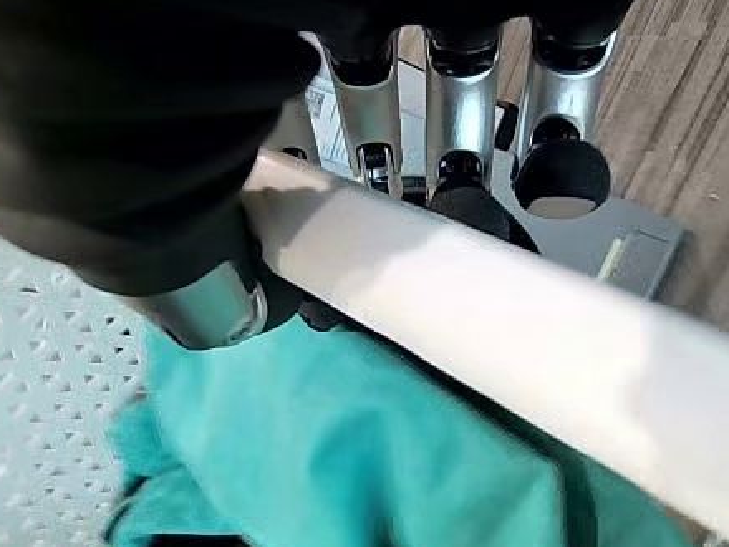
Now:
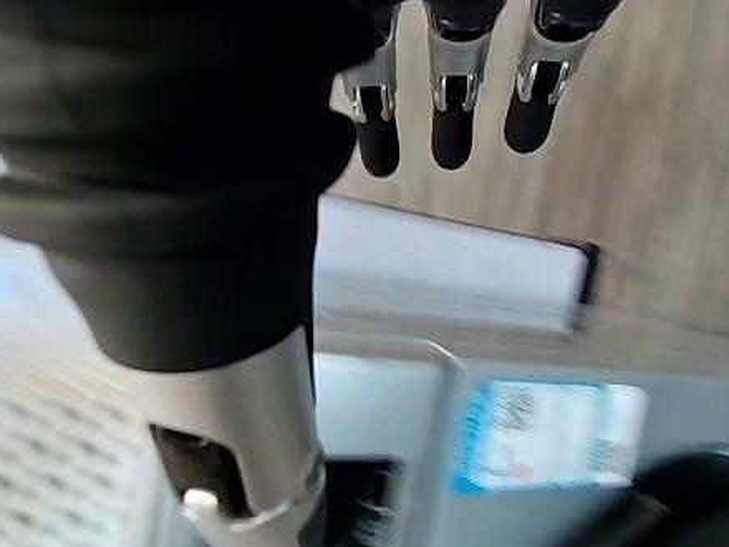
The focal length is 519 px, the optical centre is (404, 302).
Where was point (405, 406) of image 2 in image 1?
hidden
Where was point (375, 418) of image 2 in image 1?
hidden
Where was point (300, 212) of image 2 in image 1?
on the gripper
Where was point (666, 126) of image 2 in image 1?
out of view
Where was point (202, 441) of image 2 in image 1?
moved
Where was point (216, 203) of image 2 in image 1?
on the gripper
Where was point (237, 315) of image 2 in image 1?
on the gripper
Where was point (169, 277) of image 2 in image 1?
on the gripper
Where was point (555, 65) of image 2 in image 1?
on the gripper
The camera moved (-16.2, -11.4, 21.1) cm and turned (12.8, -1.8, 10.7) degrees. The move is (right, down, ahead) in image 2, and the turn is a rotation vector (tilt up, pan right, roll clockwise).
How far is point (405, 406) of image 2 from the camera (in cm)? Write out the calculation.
Same point in image 1: hidden, so can't triangulate
Estimated depth ≈ 29.5 cm
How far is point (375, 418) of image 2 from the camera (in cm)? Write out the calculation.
Same point in image 1: hidden, so can't triangulate
Estimated depth ≈ 28.9 cm
